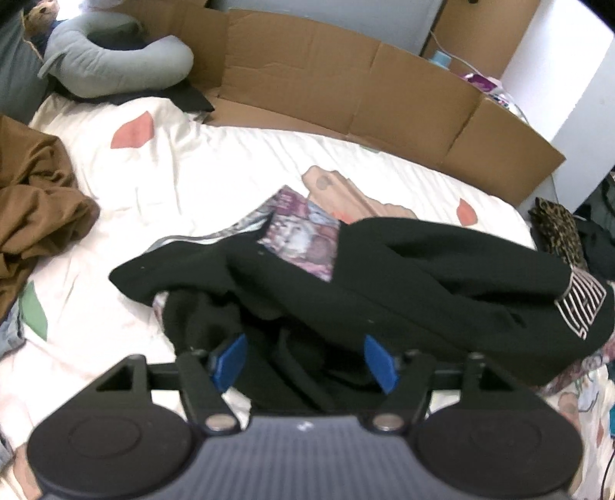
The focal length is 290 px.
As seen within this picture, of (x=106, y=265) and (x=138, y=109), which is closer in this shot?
(x=106, y=265)

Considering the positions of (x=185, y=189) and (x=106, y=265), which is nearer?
(x=106, y=265)

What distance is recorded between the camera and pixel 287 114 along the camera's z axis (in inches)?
21.07

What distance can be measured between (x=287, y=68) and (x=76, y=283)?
0.52 metres

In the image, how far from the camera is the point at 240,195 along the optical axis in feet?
1.15

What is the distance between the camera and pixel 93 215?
0.27 metres

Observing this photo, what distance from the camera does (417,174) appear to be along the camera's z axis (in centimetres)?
48.9

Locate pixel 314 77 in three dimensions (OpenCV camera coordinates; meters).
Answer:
(0.012, -0.377, 0.460)

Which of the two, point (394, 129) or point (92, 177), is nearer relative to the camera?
point (92, 177)

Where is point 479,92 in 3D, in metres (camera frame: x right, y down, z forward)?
(0.326, -0.337, 0.383)

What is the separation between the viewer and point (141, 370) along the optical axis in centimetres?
7.9

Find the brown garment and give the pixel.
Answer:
(35, 200)

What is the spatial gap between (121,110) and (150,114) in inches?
2.07

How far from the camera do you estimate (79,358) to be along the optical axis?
196 millimetres

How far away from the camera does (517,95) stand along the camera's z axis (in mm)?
488

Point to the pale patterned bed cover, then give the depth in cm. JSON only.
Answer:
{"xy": [192, 185], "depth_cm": 33.7}

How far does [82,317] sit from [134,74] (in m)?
0.37

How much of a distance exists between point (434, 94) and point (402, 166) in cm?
16.6

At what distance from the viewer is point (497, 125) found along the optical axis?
15.53 inches
